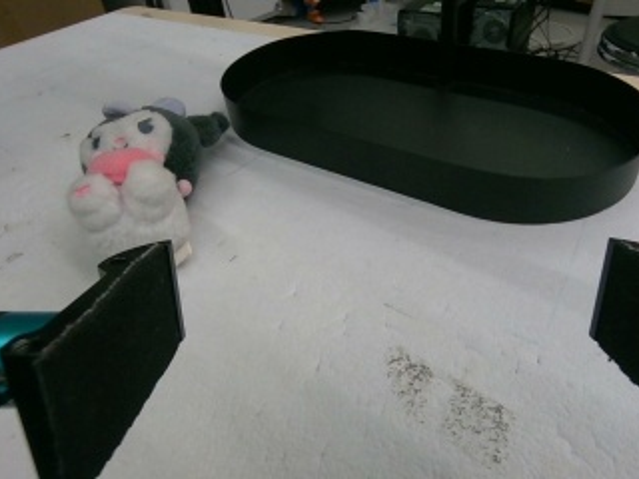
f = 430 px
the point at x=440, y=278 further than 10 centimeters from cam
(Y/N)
Y
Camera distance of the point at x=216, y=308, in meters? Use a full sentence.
The z-distance from the camera to the point at x=216, y=308 is 0.203 meters.
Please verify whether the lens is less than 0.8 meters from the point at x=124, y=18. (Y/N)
Y
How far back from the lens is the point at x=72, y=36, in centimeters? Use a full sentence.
The point at x=72, y=36 sits 56.4 centimeters from the camera.
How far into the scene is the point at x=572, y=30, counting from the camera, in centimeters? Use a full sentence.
The estimated depth of the point at x=572, y=30 from the camera is 205.2 centimeters.
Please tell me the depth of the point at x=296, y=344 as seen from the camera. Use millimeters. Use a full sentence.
The distance between the lens and the point at x=296, y=344 is 183 millimeters.
